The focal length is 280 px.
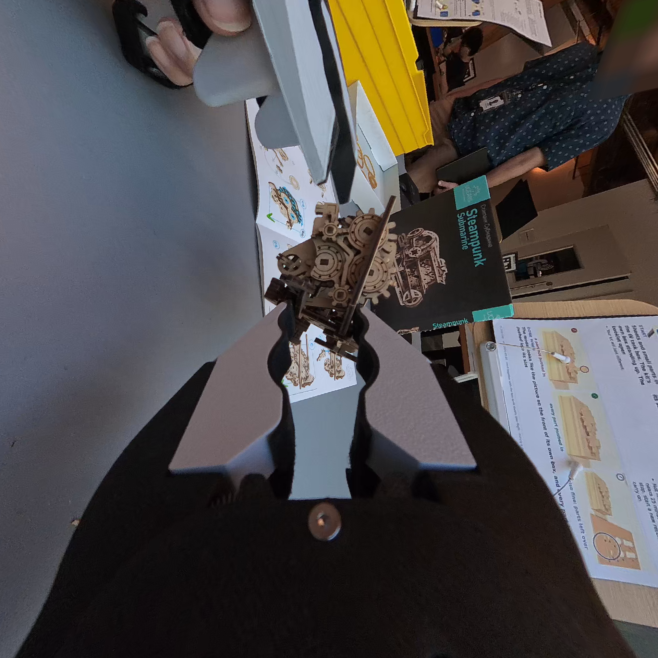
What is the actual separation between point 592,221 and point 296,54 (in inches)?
225.18

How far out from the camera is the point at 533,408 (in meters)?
0.339

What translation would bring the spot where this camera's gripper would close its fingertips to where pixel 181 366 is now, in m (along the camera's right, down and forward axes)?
(-0.085, 0.035, 0.008)

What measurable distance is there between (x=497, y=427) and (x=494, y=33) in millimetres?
5844

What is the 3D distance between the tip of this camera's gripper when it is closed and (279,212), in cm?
14.4

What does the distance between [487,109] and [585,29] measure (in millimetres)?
5576

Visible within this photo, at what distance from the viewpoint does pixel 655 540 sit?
27.1 cm

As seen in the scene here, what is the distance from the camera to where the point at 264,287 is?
22.6 cm

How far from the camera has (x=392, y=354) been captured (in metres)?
0.097

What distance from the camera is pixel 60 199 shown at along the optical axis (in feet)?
0.418

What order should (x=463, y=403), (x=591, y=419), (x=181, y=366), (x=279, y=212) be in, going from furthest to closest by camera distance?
(x=591, y=419) → (x=279, y=212) → (x=181, y=366) → (x=463, y=403)

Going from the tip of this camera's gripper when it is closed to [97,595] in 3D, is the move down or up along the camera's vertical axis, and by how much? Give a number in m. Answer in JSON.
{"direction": "down", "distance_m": 0.056}

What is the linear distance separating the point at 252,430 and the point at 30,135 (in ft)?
0.547

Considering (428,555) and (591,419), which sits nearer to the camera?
(428,555)

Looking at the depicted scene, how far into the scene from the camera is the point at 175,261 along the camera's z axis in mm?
169

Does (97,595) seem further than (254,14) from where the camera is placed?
No

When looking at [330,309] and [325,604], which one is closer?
[325,604]

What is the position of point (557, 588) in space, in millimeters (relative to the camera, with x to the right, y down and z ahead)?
(37, 43, 45)

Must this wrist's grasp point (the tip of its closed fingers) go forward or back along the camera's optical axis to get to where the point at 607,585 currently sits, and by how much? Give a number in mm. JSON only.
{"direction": "forward", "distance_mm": 114}

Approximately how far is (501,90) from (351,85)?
4.135ft

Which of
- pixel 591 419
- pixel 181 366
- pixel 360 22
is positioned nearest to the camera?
pixel 181 366

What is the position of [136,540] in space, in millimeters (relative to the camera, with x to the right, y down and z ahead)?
(-36, 39, 51)

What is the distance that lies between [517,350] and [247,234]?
14.33 inches

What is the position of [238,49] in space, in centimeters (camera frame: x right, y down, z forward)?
(-3.8, -11.8, 11.6)

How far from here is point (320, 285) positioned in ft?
0.471

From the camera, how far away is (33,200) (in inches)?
4.71

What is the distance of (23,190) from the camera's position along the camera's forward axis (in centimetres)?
11.7
